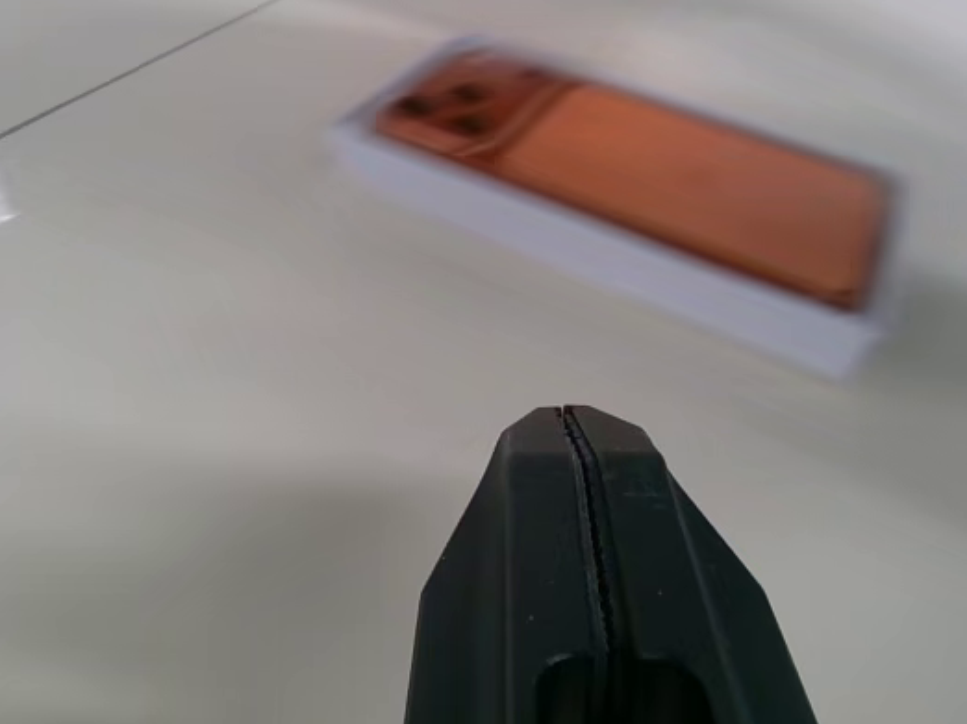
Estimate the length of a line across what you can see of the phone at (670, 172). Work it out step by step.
Actual span ≈ 16.8 cm
Opposite edges: (418, 81), (879, 248)
Span in pixels = √((879 - 418)² + (248 - 81)²) = 490 px
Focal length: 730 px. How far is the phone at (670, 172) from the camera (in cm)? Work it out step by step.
Distance from the camera = focal length · actual span / span in pixels = 730 · 16.8 / 490 = 25.0 cm
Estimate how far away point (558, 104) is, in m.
0.27
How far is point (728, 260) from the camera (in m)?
0.22
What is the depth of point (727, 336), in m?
0.22
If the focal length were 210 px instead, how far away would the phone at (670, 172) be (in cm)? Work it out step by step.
Distance from the camera = focal length · actual span / span in pixels = 210 · 16.8 / 490 = 7.2 cm
